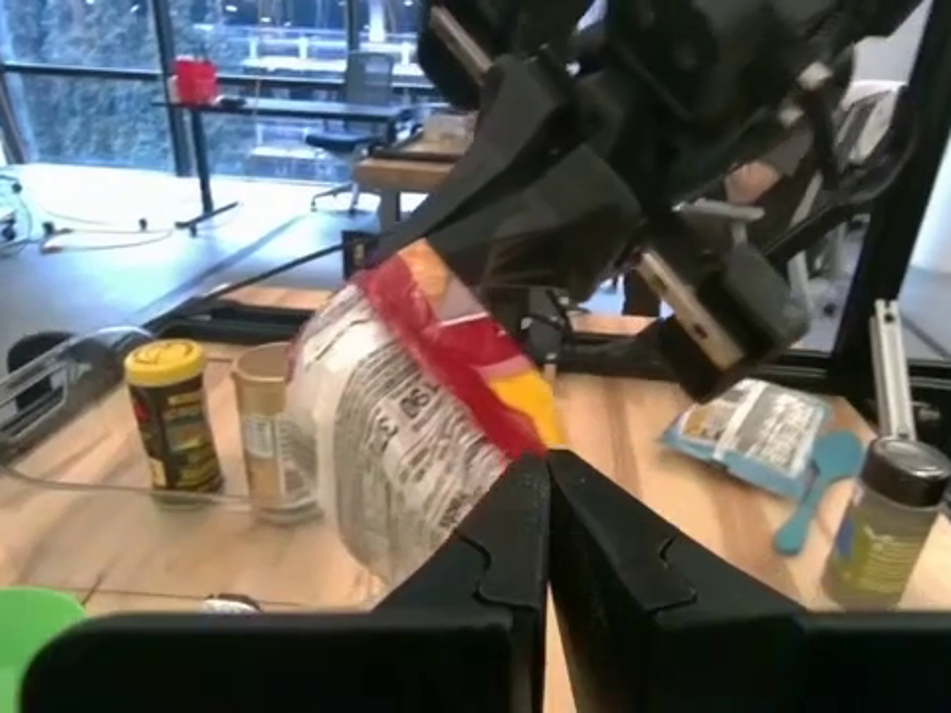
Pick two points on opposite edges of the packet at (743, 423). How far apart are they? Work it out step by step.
Actual size ≈ 9.5 cm
Opposite edges: (697, 404), (810, 451)
Size in the image = sqrt((810 - 697)^2 + (451 - 404)^2) = 122 px
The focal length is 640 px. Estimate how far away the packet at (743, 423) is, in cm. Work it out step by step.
Depth = focal length * actual size / size in the image = 640 * 9.5 / 122 = 49.8 cm
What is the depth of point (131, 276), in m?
3.427
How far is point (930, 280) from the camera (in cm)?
351.3
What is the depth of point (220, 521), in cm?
44.4
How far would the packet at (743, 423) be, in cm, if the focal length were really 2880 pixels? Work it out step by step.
Depth = focal length * actual size / size in the image = 2880 * 9.5 / 122 = 224.3 cm
